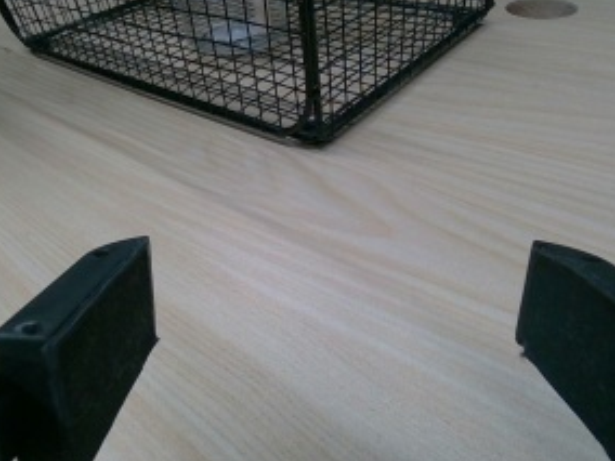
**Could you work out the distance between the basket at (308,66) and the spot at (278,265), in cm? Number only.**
9.4

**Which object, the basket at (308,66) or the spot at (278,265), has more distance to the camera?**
basket at (308,66)

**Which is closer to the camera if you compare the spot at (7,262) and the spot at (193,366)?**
spot at (193,366)

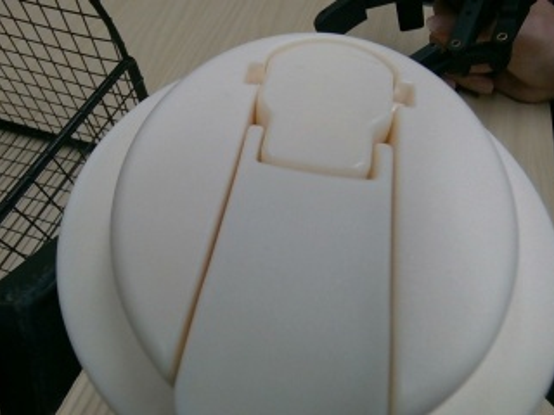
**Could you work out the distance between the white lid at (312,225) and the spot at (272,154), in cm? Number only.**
1.5

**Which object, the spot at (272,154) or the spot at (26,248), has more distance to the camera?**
spot at (26,248)

